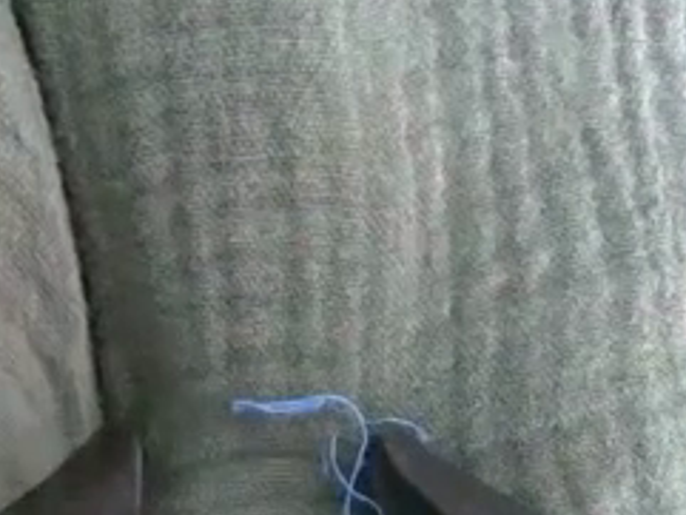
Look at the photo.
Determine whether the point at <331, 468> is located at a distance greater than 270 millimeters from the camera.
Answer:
No
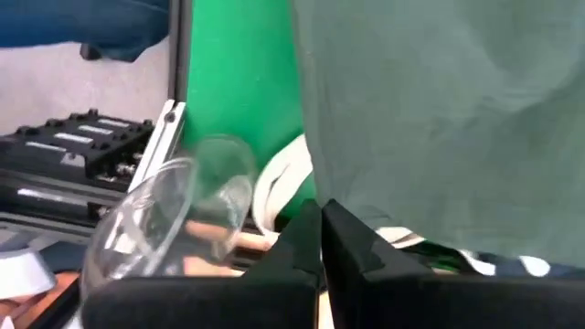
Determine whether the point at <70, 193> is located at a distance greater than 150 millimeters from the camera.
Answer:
Yes
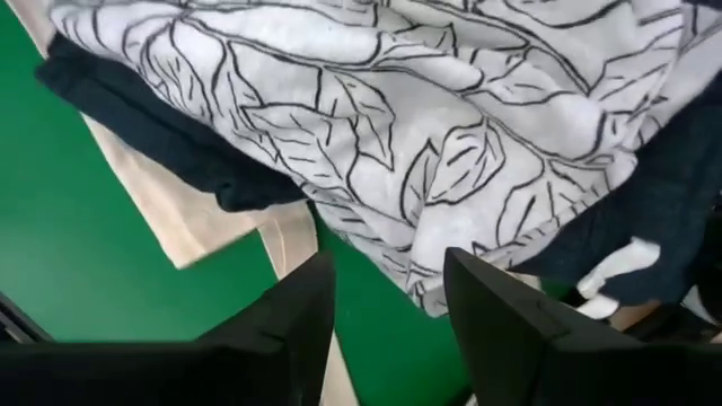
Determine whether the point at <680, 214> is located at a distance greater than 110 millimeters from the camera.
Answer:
Yes
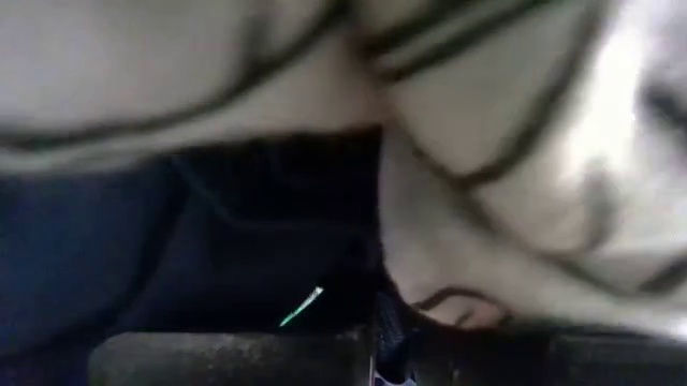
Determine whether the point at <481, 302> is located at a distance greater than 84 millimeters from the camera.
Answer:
No
